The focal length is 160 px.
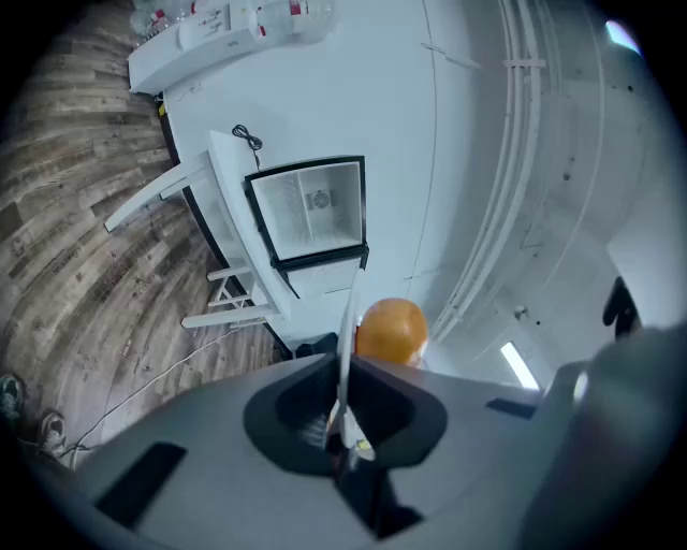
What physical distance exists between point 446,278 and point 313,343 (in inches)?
95.64

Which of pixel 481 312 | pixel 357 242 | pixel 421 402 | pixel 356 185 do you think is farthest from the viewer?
pixel 481 312

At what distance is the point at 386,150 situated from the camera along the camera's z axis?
1084 millimetres

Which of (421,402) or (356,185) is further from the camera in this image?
(356,185)

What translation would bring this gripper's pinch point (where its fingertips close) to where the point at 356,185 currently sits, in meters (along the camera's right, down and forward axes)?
(0.046, -0.435, 0.515)

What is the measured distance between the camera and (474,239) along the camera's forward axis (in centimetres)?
190.8

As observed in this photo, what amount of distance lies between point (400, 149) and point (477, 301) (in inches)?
88.72

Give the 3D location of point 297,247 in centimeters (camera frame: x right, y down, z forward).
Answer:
(-23.6, -14.6, 80.1)

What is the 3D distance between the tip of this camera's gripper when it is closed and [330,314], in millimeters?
2138

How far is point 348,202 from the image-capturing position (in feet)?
2.655

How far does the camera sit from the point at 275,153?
89.7cm

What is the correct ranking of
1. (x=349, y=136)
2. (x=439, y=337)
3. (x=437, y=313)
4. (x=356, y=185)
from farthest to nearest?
(x=437, y=313), (x=439, y=337), (x=349, y=136), (x=356, y=185)

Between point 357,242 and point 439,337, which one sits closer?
point 357,242

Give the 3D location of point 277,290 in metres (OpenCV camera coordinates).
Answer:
(-0.329, 0.072, 0.765)

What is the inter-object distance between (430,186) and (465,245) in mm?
1146

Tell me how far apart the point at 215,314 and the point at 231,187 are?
75.5 cm

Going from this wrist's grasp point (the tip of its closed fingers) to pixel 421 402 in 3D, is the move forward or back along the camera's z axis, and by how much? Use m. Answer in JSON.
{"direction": "back", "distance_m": 0.059}

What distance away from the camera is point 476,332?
2465mm

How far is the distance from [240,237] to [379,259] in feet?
4.941

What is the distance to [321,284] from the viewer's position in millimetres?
978

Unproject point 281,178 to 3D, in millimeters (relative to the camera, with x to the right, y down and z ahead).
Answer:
(-302, -474, 689)

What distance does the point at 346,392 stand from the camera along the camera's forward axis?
3.70 inches

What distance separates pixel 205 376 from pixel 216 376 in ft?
0.396

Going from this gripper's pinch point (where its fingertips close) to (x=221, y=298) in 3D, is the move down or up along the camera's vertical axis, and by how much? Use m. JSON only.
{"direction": "down", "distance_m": 0.136}

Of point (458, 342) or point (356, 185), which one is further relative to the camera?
point (458, 342)

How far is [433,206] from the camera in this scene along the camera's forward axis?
150.3cm

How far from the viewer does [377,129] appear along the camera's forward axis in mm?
960
